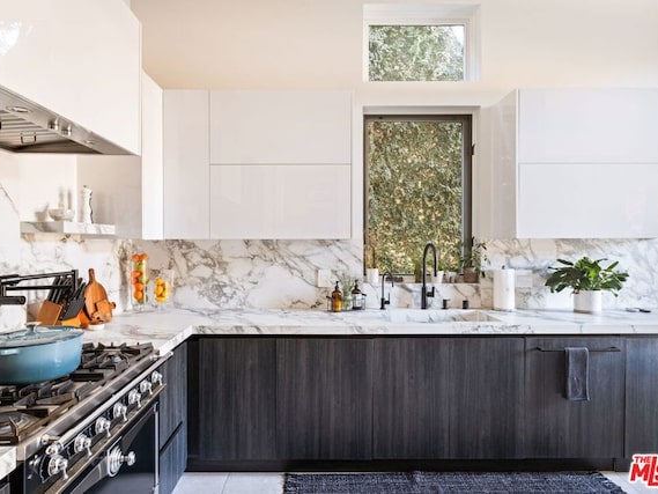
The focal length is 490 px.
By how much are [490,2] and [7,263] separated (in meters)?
3.24

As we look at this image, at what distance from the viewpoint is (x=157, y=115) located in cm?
281

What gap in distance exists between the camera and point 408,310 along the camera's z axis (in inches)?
126

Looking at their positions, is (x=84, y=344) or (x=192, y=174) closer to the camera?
(x=84, y=344)

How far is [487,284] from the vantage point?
330cm

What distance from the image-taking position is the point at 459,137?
3.44 meters

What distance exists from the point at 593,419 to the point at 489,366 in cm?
63

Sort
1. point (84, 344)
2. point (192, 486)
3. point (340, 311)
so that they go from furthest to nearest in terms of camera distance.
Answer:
1. point (340, 311)
2. point (192, 486)
3. point (84, 344)

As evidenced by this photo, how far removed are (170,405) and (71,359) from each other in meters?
0.84

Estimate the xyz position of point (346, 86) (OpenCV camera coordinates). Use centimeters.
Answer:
(11, -108, 328)

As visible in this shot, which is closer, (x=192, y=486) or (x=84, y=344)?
(x=84, y=344)

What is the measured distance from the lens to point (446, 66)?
3.45m

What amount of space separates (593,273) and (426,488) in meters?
1.63

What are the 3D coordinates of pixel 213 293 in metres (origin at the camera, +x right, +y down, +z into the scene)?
(-0.78, 0.31, 3.26)

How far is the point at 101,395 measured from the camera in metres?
1.49

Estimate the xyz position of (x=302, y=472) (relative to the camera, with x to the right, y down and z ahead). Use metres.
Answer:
(-0.15, 1.25, 2.70)

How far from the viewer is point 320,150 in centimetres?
290

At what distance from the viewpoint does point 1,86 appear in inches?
48.1

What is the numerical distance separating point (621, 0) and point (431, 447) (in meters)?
3.15

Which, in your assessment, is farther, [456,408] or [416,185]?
[416,185]

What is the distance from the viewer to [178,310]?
3.14 metres

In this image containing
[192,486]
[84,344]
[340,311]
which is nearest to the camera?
[84,344]

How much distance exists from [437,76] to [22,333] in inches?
117
